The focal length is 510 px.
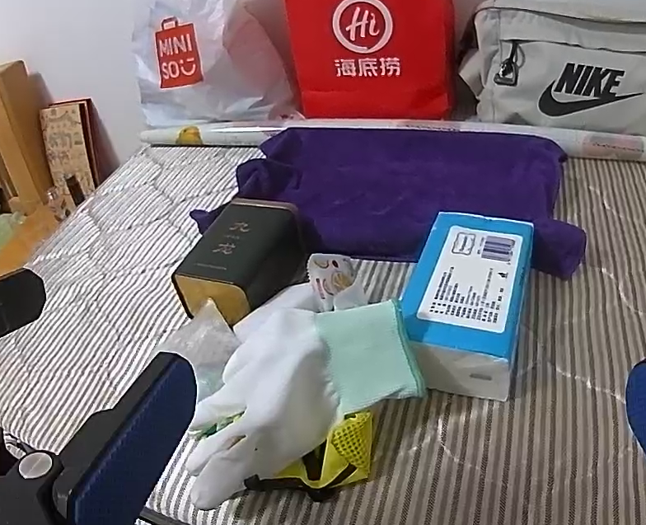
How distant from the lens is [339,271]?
17.48 inches

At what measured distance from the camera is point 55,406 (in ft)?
1.37

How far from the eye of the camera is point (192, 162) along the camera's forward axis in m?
0.74

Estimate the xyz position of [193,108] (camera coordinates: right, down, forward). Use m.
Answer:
(-0.205, -0.229, 0.738)

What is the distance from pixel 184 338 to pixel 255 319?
0.286 ft

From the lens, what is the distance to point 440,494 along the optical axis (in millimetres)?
314

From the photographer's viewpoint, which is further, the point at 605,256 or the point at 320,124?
the point at 320,124

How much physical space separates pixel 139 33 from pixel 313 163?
0.38 metres

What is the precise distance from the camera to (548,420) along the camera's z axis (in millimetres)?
337

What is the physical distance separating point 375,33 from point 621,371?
1.734 feet

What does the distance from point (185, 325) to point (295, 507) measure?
0.20 metres

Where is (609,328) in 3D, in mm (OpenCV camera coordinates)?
(243, 62, 386)

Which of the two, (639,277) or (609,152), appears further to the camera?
(609,152)

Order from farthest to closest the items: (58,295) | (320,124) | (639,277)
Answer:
(320,124) → (58,295) → (639,277)

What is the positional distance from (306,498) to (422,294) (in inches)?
6.84

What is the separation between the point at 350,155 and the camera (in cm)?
64.7

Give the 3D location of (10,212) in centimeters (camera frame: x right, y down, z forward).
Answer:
(-87.3, -11.1, 120.7)

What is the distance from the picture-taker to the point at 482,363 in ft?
1.09

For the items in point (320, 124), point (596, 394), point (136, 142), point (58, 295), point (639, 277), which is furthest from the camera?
point (136, 142)

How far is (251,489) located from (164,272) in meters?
0.30

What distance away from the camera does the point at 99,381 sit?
1.433ft

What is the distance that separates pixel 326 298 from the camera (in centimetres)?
42.0

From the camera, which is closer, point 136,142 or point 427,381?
point 427,381
